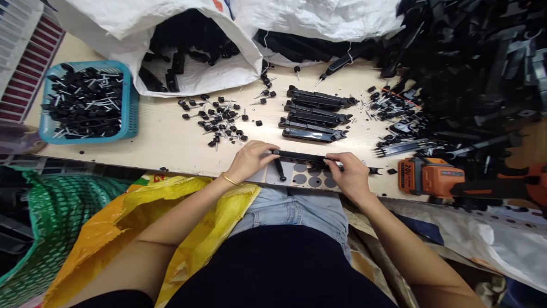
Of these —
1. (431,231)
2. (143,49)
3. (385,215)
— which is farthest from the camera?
(431,231)

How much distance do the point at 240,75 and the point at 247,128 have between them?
0.173 m

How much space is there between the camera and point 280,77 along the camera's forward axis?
39.8 centimetres

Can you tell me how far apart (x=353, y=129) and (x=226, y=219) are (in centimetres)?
43.8

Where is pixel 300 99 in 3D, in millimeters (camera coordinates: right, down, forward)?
(67, -178, 360)

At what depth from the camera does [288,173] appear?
1.198 feet

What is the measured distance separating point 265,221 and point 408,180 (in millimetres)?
357

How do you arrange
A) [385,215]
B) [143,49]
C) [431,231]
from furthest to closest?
[431,231] > [143,49] > [385,215]

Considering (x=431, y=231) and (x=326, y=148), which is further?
(x=431, y=231)

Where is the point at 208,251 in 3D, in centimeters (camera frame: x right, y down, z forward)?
(-14.2, 28.1, 31.3)

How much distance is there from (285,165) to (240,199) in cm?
16.3

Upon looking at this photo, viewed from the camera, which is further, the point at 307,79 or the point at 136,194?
the point at 307,79

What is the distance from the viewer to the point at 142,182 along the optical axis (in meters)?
0.411

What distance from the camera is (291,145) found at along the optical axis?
374 mm

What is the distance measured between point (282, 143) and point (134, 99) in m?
0.399

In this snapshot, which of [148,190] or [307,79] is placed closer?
[148,190]

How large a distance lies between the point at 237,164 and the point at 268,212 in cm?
17.8

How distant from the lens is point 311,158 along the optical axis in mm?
370

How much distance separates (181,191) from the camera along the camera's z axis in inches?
14.26

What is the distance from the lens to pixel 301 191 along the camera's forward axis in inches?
17.64

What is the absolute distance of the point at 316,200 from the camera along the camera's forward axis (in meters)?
0.425

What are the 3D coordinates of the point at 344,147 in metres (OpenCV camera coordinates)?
(0.185, -0.023, 0.378)

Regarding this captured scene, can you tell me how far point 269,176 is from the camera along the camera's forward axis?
36.6 cm
